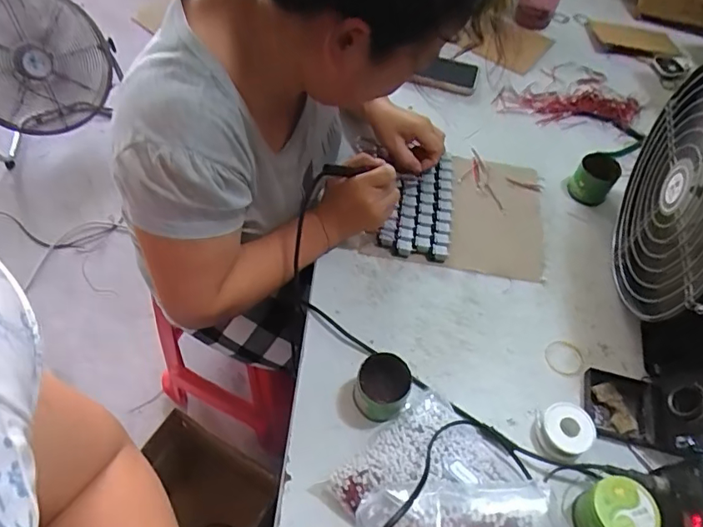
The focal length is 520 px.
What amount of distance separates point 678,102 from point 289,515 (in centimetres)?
63.0

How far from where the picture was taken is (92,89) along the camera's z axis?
1708mm

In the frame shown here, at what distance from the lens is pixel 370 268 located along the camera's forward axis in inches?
26.51

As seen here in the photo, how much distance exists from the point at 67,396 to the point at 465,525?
0.309 metres

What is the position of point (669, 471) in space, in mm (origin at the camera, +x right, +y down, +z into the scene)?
(310, 203, 502)

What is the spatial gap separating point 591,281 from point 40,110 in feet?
5.895

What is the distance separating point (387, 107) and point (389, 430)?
451mm

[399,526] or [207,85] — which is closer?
[399,526]

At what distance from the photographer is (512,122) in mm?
861

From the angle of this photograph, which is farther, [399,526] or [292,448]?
[292,448]

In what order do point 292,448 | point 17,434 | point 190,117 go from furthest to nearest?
point 292,448 → point 190,117 → point 17,434

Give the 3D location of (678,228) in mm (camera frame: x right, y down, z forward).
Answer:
(339, -36, 533)

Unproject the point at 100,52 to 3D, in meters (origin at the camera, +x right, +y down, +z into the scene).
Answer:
(-0.821, -0.692, 1.688)

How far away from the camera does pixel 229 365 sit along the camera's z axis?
4.498 ft

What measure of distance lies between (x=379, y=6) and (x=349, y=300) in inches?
13.27

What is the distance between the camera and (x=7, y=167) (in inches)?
68.39

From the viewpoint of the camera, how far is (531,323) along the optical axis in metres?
0.641

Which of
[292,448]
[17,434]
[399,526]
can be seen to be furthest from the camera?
[292,448]

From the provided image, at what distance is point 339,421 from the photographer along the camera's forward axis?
0.552 meters

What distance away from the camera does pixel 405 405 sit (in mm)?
538

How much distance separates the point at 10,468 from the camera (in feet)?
0.588

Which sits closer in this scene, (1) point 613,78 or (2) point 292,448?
(2) point 292,448

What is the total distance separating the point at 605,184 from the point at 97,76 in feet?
5.156
